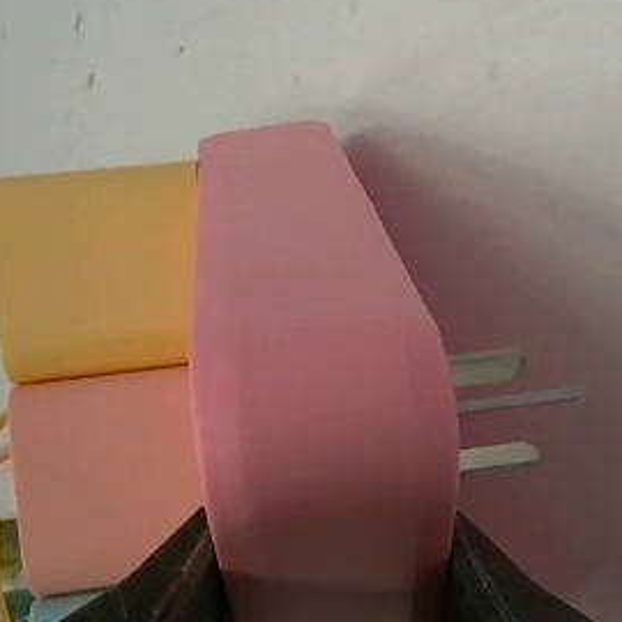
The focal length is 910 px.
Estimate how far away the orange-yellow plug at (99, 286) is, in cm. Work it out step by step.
Actual size: about 4.2 cm
Edge pixels: (89, 172), (108, 374)
Apparent size = sqrt((108 - 89)^2 + (374 - 172)^2) = 203 px
Depth = focal length * actual size / apparent size = 910 * 4.2 / 203 = 18.8 cm
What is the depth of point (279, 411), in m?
0.106
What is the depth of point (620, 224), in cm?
15.8
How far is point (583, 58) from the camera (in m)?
0.163
